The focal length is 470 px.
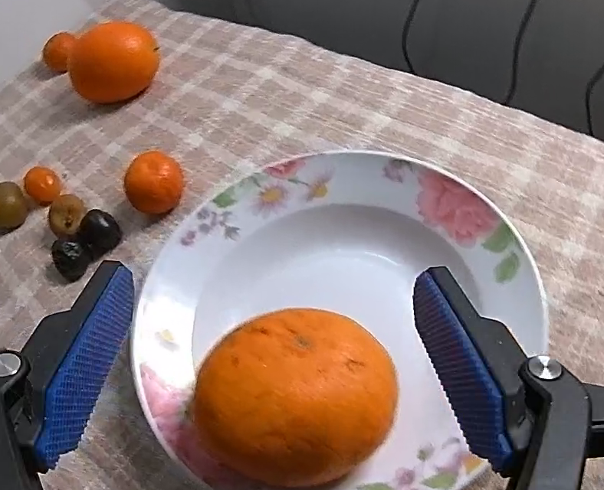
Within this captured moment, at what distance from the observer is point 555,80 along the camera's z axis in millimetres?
372

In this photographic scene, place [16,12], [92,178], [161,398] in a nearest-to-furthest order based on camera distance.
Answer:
[161,398], [92,178], [16,12]

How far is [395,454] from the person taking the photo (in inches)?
6.85

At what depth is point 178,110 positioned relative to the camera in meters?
0.326

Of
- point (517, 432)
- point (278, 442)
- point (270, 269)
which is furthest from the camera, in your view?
point (270, 269)

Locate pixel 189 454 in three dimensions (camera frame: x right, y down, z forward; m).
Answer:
(-0.042, 0.085, 0.171)

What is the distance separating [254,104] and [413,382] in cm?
21.7

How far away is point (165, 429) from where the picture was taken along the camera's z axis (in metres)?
0.177

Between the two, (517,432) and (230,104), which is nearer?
(517,432)

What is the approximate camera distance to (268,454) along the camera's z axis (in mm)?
142

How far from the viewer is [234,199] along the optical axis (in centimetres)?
23.8

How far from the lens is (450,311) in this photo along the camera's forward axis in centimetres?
9.9

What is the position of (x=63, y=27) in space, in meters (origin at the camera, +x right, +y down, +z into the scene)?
(-0.259, -0.226, 0.422)

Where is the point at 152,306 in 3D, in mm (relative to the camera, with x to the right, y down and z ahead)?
(-68, 30, 210)

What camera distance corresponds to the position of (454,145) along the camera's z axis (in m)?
0.277

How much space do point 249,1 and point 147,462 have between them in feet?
1.857

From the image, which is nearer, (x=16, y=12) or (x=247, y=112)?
(x=247, y=112)

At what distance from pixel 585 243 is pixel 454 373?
184 mm

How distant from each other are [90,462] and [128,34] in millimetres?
293

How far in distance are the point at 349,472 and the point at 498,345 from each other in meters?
0.110

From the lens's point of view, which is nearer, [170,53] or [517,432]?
[517,432]

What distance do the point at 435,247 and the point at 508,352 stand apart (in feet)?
0.462

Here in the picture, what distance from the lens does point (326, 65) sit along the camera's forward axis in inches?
13.08
